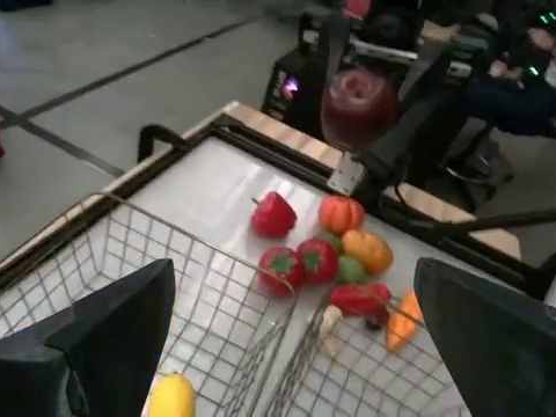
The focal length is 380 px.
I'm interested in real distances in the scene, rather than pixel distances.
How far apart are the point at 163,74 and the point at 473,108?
210.9 centimetres

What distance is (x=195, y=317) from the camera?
505mm

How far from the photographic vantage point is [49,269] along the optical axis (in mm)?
488

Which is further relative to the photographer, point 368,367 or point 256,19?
point 256,19

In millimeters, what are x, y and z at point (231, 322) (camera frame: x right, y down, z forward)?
(-66, 158, 517)

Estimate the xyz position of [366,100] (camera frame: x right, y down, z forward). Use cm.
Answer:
(7.3, -9.0, 31.7)

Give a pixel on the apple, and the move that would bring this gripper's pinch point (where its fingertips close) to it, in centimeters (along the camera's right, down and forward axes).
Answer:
[358, 103], offset (6.2, -10.8, 20.7)

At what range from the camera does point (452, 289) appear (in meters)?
0.090

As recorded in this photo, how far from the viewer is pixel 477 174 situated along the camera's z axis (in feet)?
9.539

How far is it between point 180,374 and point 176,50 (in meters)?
3.222

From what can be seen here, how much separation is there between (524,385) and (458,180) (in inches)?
120.38

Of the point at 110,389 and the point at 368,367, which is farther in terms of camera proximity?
the point at 368,367

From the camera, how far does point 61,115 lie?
207.8cm

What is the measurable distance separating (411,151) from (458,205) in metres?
2.170

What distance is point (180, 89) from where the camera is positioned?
268.7 centimetres

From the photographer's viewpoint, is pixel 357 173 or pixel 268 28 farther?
pixel 268 28

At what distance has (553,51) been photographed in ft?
6.711

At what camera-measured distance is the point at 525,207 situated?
9.610ft
